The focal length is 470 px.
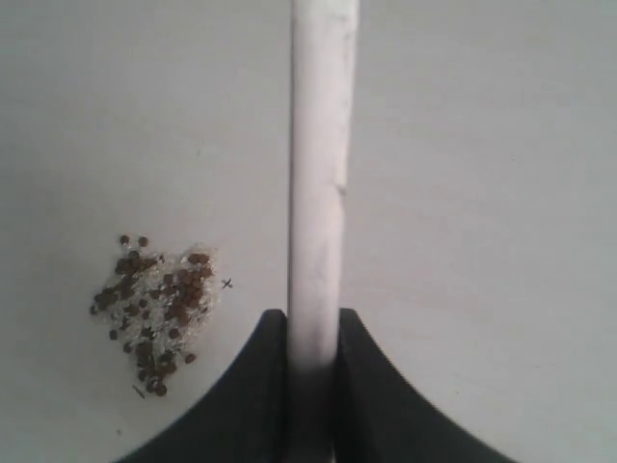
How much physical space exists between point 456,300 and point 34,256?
36.1 cm

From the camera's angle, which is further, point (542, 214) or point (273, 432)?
point (542, 214)

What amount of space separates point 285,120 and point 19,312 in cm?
28.6

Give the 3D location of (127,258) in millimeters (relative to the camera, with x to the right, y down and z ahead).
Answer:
(-146, 37, 391)

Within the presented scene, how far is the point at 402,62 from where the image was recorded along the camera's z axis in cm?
35.9

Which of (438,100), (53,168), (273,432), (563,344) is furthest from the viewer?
(53,168)

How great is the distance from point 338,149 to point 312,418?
0.182 feet

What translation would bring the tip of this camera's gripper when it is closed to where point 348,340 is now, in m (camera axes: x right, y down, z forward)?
(0.007, -0.007, -0.022)

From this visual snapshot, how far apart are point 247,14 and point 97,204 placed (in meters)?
0.211

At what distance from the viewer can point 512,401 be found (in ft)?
0.911

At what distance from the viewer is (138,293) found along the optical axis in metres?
0.375

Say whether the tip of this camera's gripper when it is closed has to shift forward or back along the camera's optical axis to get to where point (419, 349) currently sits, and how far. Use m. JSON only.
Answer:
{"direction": "forward", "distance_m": 0.182}

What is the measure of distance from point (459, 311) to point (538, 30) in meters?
0.201

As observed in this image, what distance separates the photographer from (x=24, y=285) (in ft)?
1.389

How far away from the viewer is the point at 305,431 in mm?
98

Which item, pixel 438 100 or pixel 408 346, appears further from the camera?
pixel 438 100

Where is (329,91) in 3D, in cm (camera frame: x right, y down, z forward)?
(0.4, -1.9, 7.6)

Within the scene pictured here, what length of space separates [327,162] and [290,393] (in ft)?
0.160

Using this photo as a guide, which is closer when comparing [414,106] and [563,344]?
[563,344]

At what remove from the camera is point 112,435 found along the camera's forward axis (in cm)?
36.0

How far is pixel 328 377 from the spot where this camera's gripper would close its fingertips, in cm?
2.4

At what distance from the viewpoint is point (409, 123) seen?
1.130ft

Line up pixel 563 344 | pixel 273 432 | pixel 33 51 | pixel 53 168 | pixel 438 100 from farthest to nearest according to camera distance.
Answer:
pixel 33 51
pixel 53 168
pixel 438 100
pixel 563 344
pixel 273 432

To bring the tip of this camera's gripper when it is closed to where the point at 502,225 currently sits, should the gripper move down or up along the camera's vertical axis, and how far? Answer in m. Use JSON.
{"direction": "up", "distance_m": 0.026}

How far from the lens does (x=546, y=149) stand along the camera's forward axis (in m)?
0.309

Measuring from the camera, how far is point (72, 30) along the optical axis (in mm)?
482

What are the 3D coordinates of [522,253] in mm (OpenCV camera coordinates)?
(133, 25, 297)
